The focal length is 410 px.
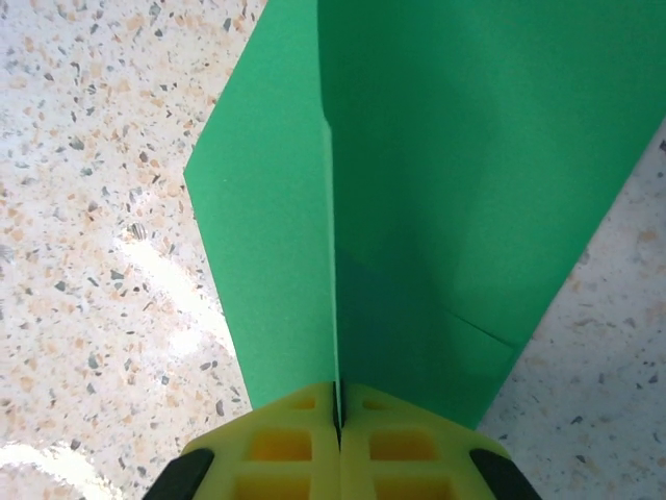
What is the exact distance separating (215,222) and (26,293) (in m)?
0.062

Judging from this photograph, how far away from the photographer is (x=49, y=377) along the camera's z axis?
0.116m

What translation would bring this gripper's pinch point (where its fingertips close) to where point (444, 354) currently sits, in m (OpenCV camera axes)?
(0.025, -0.011, 0.004)

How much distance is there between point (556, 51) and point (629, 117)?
22mm

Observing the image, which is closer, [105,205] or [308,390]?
[308,390]

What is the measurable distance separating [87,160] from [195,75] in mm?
38

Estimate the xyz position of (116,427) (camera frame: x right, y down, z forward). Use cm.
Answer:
(-6.1, 4.8, 11.3)

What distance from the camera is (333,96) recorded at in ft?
0.326

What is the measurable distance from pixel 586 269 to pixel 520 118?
0.038 metres

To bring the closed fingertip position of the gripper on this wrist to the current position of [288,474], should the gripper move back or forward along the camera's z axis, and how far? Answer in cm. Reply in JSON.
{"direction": "back", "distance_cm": 3.5}

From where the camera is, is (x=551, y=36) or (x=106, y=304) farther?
(x=106, y=304)

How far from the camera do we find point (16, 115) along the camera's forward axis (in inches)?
4.50

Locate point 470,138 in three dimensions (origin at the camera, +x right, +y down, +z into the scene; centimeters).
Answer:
(3.2, -2.7, 9.4)

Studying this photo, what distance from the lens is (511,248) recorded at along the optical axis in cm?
9.3

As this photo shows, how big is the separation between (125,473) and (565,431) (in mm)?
116

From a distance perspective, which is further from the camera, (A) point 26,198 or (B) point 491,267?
(A) point 26,198

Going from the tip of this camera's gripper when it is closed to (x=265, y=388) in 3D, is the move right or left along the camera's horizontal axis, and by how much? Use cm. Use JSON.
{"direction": "left", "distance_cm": 1.9}

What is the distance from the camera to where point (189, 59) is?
0.346 feet

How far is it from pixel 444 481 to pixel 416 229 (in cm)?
5.5

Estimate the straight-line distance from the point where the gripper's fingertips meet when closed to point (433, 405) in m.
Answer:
0.023

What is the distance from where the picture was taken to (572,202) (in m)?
0.091

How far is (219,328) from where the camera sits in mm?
107

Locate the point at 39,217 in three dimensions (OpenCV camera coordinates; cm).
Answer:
(-8.4, -1.0, 11.4)

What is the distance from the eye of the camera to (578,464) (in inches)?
3.70

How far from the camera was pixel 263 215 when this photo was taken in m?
0.104
